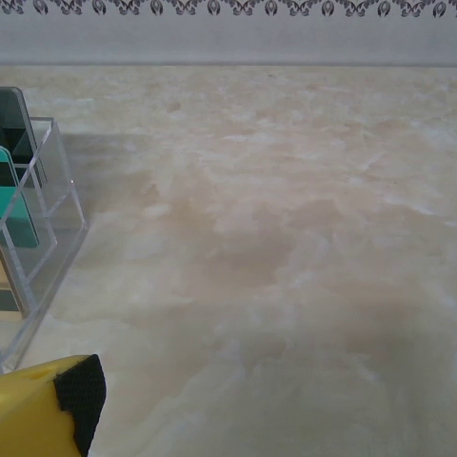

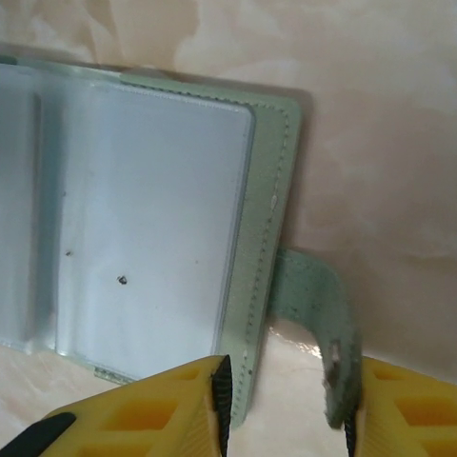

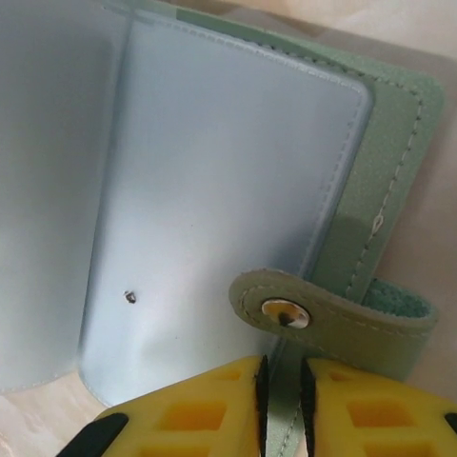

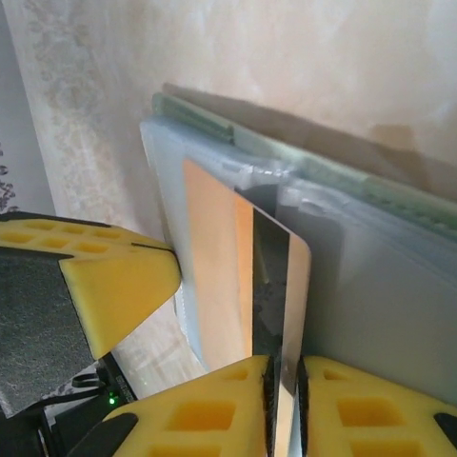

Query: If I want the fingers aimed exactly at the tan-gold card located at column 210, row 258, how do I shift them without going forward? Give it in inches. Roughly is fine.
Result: Lining the jaws up with the tan-gold card located at column 210, row 258 requires a translation of 1 inch left and 1 inch up.
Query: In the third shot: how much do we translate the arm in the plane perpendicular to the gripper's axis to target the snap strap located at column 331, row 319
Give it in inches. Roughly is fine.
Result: To line the gripper up with the snap strap located at column 331, row 319, it should move 0 inches right and 1 inch up.
